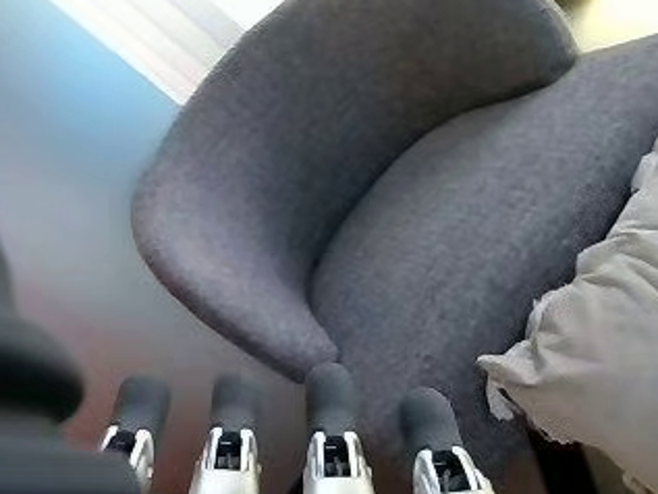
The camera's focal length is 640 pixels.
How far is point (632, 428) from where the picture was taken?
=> It's 0.666 meters away.
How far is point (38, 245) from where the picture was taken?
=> It's 1.289 meters away.
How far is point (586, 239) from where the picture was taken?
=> It's 0.779 meters away.
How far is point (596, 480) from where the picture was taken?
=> It's 0.965 meters away.
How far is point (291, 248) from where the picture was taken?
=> It's 1.234 meters away.
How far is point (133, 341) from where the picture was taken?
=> It's 1.383 meters away.
